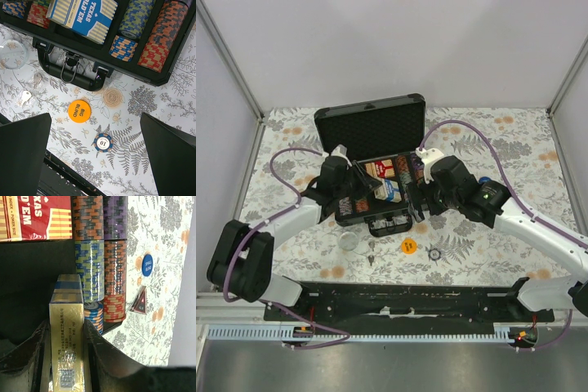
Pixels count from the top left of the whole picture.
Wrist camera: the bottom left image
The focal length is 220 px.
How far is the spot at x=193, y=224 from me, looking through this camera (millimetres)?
740 mm.
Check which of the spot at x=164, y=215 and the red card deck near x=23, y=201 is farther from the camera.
The spot at x=164, y=215.
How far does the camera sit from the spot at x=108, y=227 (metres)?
0.257 m.
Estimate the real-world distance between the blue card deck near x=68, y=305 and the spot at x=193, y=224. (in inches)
28.8 in.
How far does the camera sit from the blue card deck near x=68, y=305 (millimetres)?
127 mm.
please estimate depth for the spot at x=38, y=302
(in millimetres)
211 mm.
